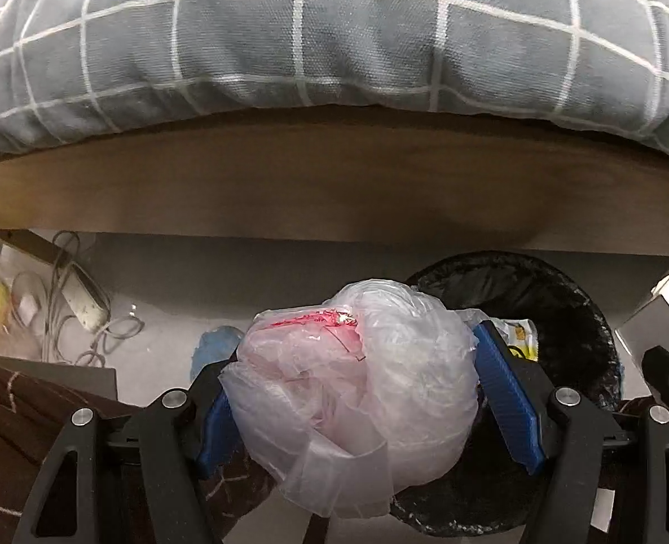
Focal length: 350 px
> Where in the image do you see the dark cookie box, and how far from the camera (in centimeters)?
No dark cookie box visible.
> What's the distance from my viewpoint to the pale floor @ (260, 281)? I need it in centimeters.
57.9
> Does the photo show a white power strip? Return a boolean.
True
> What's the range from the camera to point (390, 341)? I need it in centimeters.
8.4
